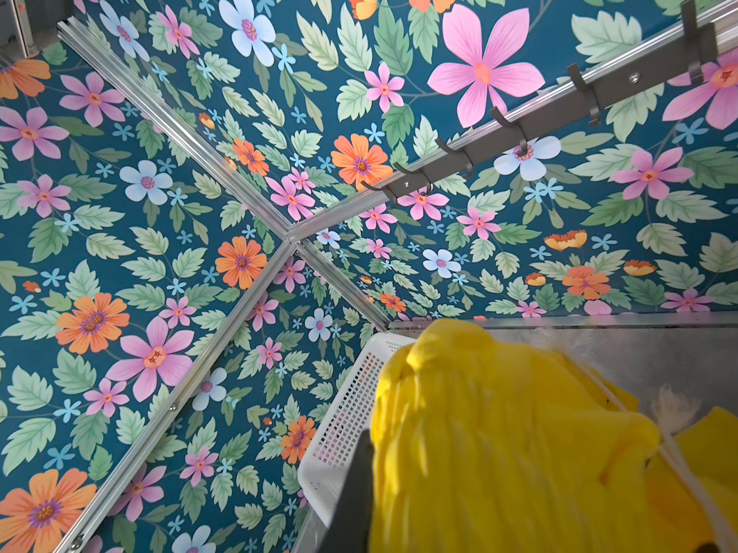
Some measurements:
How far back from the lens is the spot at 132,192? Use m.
0.653 m
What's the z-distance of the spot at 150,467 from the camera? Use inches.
25.0 in
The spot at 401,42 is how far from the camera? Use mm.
369 mm
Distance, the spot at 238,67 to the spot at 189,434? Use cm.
67.2 cm
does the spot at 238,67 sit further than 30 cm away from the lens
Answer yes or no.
Yes
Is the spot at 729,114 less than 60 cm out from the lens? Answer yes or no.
Yes
